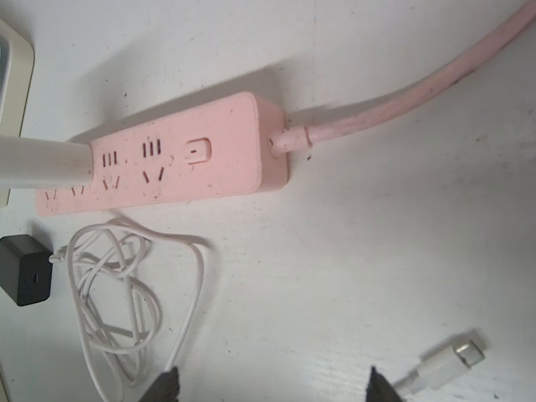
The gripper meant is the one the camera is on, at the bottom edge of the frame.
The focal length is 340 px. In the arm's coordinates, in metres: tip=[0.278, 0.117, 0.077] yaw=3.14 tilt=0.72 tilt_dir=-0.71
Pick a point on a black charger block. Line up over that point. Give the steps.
Black charger block: pixel (24, 268)
Where the gripper would land: (357, 316)
Gap right in the image ≈ -0.298 m
Gap up in the image ≈ -0.012 m (as if seen from straight overhead; perspective puts the point's pixel above the landing spot)
Image right, in the arm's axes = (cos(yaw), sin(yaw)) = (cos(3.14), sin(3.14)) = (-1.000, 0.002)
Image up, in the arm's axes = (-sin(yaw), cos(yaw)) = (-0.002, -1.000)
Move = gap right × image right + gap up × image up = -0.298 × (-1.000, 0.002) + (-0.012) × (-0.002, -1.000) = (0.298, 0.011) m
Target = tip + move = (0.278, 0.117) + (0.298, 0.011) = (0.576, 0.128) m
Length of the move = √(0.298² + 0.011²) = 0.298 m
Already lined up (within 0.02 m)? 0.298 ≥ 0.02, so no
